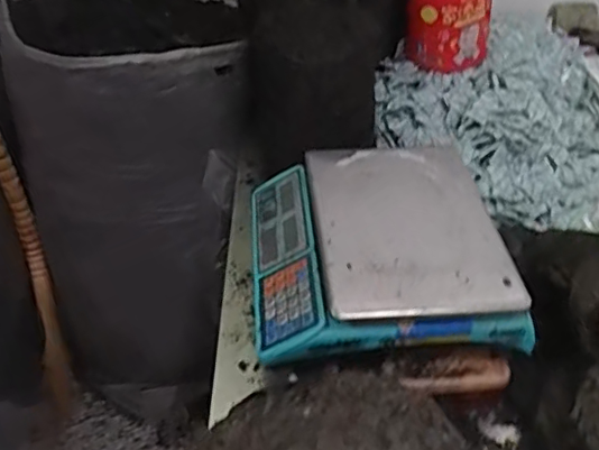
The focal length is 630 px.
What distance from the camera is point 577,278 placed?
792 mm

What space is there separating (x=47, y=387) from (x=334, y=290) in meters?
0.998

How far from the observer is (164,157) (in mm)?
1147

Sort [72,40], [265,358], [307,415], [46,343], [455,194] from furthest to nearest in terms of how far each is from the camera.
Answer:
[46,343] > [72,40] > [455,194] > [265,358] > [307,415]

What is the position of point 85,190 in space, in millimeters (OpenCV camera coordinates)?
(-427, -70, 1269)

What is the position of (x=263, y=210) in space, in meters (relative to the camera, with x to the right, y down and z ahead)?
(-0.053, -0.021, 0.914)

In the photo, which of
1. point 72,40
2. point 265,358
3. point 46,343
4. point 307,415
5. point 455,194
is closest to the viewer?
point 307,415

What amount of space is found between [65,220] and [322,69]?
0.683m

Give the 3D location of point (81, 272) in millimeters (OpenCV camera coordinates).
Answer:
(-477, 103, 1392)

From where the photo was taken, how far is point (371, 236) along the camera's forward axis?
2.539 feet

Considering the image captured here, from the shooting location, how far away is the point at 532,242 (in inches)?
36.02

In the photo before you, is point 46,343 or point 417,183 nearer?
point 417,183

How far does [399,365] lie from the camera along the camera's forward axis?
0.761 meters

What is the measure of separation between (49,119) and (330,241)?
667 mm

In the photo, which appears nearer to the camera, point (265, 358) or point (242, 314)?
point (265, 358)

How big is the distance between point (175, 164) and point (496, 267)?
0.655 m

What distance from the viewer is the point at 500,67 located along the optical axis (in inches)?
46.16

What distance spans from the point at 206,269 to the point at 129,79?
0.462 meters

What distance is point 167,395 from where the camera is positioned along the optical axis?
4.922ft

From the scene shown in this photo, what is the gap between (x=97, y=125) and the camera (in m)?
1.134

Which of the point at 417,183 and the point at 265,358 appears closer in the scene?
the point at 265,358

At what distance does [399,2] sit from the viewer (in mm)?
1226

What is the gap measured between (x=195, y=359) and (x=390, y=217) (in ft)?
2.738
